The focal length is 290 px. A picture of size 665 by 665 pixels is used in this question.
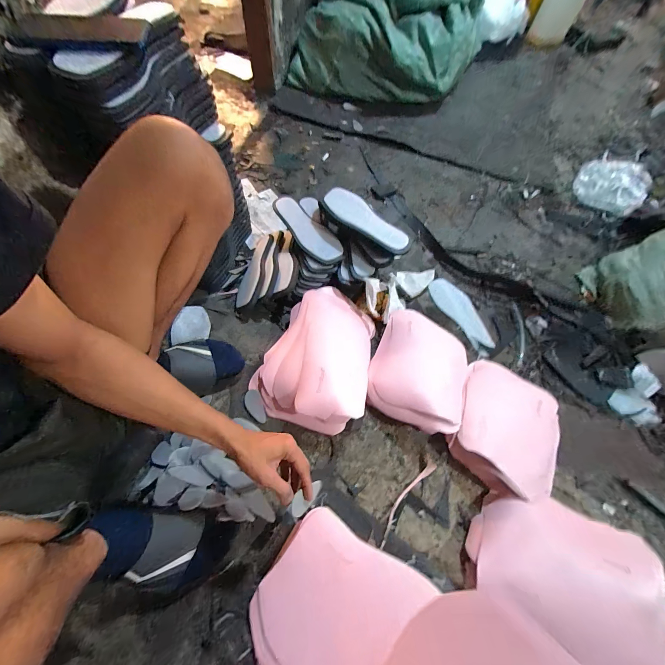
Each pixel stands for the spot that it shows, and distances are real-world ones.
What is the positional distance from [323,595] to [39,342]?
1.633 ft

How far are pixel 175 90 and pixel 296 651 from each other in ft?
2.792

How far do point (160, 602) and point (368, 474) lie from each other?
0.369 m

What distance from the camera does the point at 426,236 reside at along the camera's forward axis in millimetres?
874

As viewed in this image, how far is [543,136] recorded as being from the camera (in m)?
1.119

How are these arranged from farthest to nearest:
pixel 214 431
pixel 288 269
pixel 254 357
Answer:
pixel 288 269 → pixel 254 357 → pixel 214 431

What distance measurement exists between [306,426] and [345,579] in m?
0.239

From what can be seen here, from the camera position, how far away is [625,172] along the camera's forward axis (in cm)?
100.5

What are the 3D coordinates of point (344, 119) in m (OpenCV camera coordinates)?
(0.046, -0.816, 1.099)

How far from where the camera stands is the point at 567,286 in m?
0.804

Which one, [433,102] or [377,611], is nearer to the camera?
[377,611]

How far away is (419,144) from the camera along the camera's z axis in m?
1.055

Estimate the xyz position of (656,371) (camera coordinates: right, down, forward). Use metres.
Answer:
(0.766, 0.091, 0.678)

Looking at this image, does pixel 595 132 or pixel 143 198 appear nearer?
pixel 143 198

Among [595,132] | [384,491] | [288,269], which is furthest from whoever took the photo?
[595,132]

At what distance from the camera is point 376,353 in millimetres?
658

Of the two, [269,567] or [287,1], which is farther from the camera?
[287,1]

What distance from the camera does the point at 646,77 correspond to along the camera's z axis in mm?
1315

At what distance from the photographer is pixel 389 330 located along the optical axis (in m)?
0.700

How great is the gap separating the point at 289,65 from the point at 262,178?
0.523 m

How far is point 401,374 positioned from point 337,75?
1.261m

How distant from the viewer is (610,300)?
2.475 feet

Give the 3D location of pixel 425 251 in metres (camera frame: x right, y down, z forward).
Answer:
(0.276, -0.238, 0.848)
